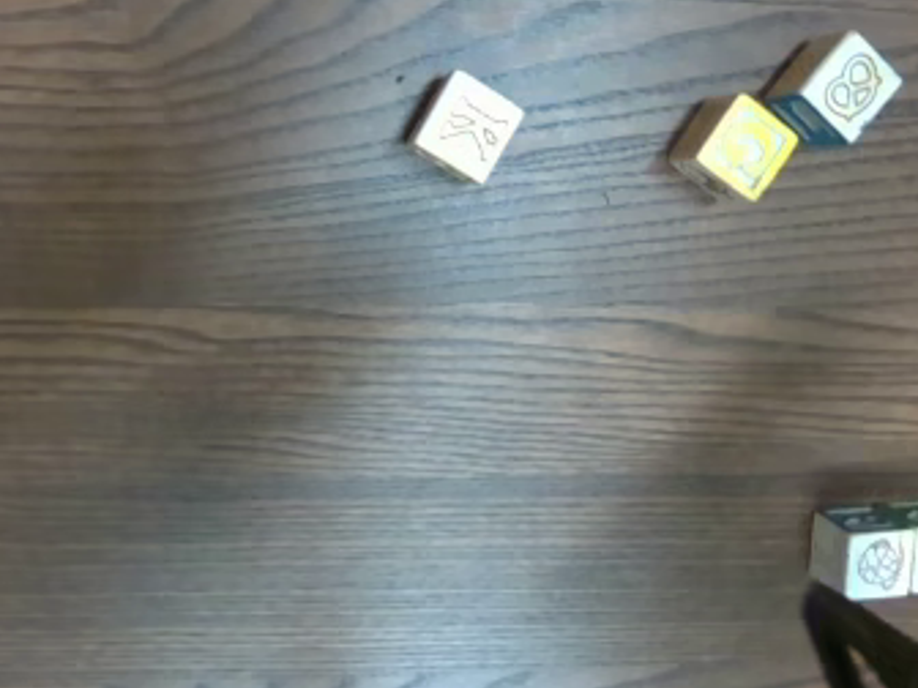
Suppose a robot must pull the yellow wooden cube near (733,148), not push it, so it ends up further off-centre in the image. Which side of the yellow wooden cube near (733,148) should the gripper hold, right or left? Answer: right
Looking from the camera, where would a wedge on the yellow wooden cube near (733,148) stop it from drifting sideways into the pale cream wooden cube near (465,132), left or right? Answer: left
